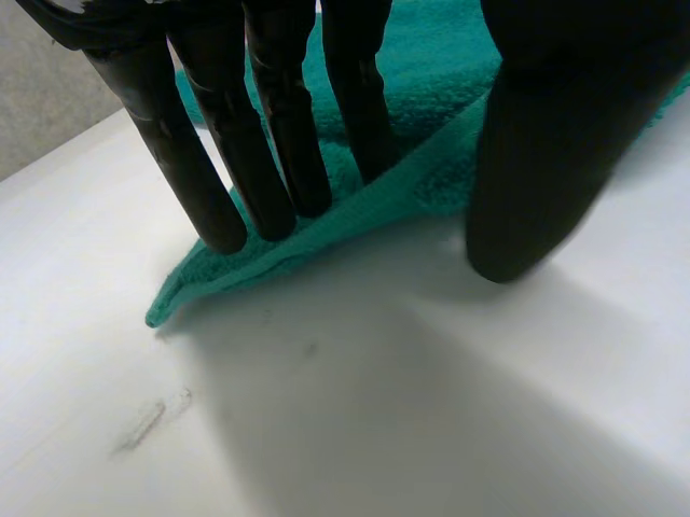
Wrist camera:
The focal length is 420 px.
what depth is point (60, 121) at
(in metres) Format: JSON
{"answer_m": 0.546}

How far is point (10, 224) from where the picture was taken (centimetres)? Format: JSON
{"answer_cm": 35.7}

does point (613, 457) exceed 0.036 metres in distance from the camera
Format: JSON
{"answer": true}

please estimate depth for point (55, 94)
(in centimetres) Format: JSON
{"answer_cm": 53.4}

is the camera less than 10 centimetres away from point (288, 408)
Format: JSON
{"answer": false}

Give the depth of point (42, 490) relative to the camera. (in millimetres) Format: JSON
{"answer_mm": 131}

